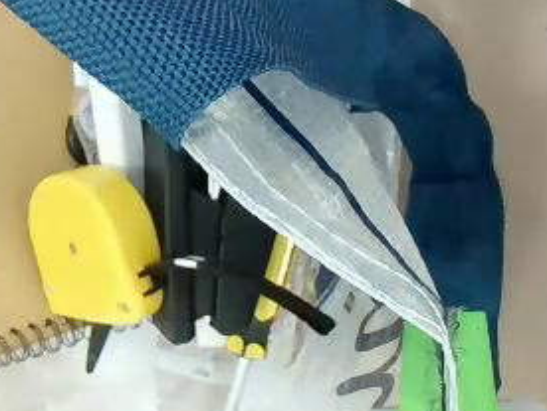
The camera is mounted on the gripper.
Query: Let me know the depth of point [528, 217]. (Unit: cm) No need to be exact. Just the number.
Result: 23
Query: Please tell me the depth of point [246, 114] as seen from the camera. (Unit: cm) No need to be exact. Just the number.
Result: 12
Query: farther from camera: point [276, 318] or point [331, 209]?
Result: point [276, 318]
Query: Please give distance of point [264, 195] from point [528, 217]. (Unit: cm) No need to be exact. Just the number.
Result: 14
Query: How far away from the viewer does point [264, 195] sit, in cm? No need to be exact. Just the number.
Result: 12
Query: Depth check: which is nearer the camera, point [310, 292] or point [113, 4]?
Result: point [113, 4]
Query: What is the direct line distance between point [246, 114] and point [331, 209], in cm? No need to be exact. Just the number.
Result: 2
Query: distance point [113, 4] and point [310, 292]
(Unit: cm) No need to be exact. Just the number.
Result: 14
